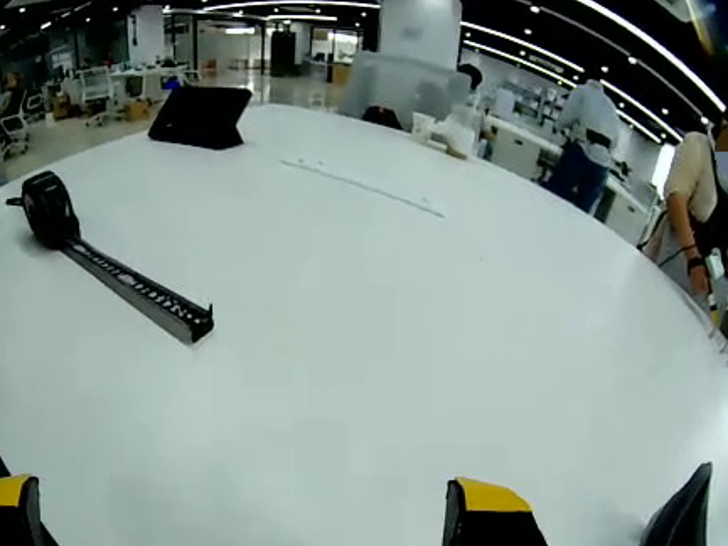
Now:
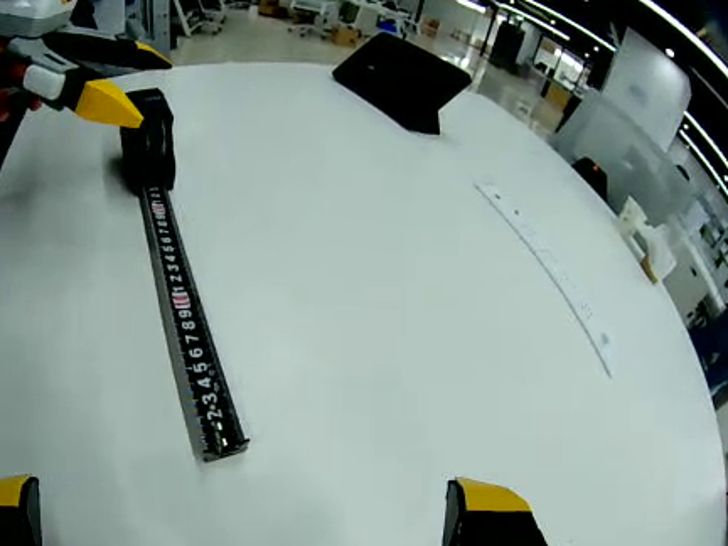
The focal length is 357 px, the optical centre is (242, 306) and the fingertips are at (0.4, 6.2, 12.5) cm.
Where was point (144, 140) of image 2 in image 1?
[44, 211]
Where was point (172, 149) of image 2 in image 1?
[72, 210]
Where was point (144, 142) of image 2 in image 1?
[45, 213]
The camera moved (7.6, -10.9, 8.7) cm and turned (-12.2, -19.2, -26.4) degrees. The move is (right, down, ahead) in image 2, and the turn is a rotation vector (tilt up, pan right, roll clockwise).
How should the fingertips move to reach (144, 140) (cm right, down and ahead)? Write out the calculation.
Same point in image 1: (44, 211)
Lens distortion: too large to triangulate
Depth by eye ≈ 27.6 cm
Right of the camera ≈ -8.5 cm
Down from the camera ≈ -14.3 cm
Offset = (right, down, depth) − fingertips = (-8.5, -14.3, 27.6) − (0.4, 6.2, 12.5) = (-8.9, -20.5, 15.1) cm
Between the fingers? no
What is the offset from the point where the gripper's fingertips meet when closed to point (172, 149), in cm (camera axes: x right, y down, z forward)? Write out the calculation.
Same point in image 1: (72, 210)
Lens distortion: too large to triangulate
Depth by eye ≈ 29.1 cm
Right of the camera ≈ -6.2 cm
Down from the camera ≈ -14.0 cm
Offset = (right, down, depth) − fingertips = (-6.2, -14.0, 29.1) − (0.4, 6.2, 12.5) = (-6.6, -20.2, 16.6) cm
Between the fingers? no
